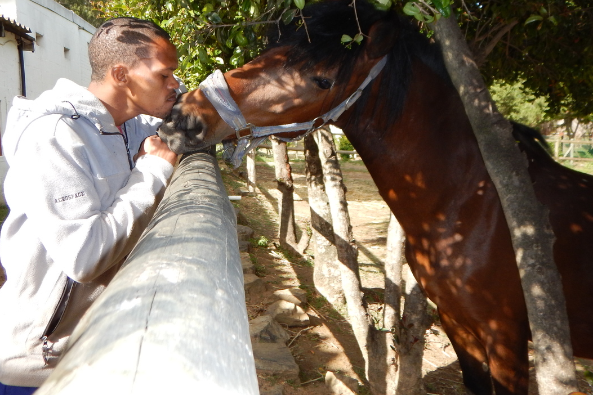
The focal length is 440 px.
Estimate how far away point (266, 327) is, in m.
3.669
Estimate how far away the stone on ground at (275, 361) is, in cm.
335.4
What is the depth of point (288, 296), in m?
4.676
